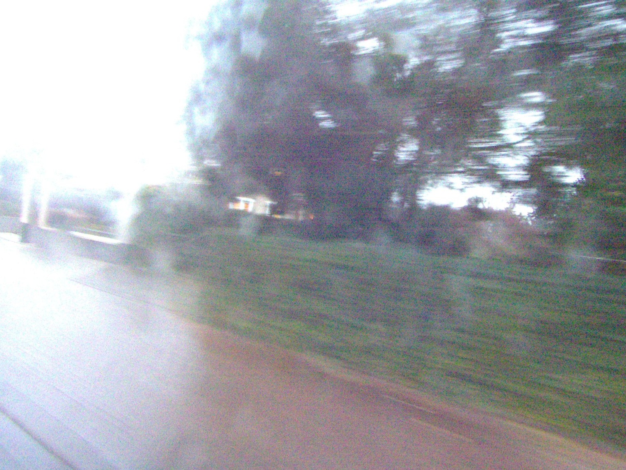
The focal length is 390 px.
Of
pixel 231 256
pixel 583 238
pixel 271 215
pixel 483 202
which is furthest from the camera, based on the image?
pixel 483 202

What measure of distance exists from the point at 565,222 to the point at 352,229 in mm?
5802

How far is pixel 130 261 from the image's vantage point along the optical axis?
414 inches

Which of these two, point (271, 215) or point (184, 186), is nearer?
point (271, 215)

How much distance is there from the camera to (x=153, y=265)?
10515mm

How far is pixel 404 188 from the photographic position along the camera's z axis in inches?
241

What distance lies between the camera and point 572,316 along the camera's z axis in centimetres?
298

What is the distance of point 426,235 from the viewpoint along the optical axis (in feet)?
21.4

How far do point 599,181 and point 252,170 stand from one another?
7.28 m

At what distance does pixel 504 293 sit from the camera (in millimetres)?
3330

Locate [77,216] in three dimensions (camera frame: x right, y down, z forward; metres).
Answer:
(-7.24, -0.55, 12.41)

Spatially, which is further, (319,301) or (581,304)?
(319,301)

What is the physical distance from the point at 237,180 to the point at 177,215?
11.2 ft

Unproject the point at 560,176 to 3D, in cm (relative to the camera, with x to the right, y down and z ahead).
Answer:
(176, -40, 266)

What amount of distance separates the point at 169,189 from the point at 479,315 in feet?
39.9

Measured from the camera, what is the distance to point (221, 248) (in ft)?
17.2

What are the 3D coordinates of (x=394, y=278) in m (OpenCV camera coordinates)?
(0.83, 0.43, 3.90)

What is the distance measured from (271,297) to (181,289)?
436 cm

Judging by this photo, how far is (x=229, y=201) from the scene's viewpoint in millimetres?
8828

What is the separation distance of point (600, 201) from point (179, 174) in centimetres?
1269

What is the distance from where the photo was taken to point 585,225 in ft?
25.7

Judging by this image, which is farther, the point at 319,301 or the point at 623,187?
the point at 319,301

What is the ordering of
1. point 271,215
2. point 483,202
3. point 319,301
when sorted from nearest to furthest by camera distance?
point 319,301 → point 271,215 → point 483,202
